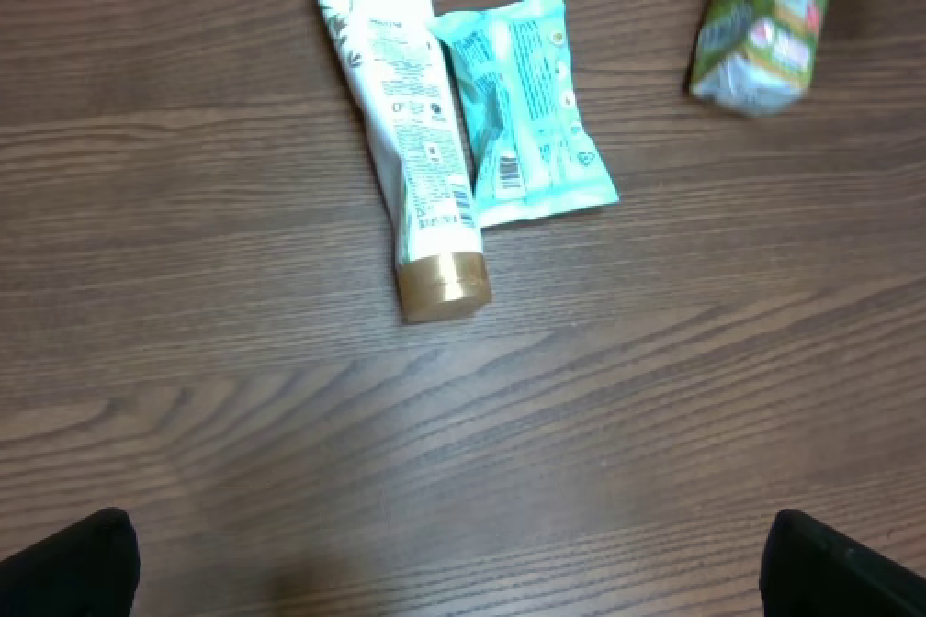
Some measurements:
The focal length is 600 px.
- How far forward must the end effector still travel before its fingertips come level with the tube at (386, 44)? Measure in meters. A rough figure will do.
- Approximately 0.29 m
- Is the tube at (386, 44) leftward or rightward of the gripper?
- Left
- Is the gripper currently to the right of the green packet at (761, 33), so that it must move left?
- No
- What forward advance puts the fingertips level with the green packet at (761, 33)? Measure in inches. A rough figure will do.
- Approximately 12 in
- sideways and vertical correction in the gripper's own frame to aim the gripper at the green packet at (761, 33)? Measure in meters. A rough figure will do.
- Right 0.18 m, up 0.08 m
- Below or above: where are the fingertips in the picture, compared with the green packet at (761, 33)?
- Below
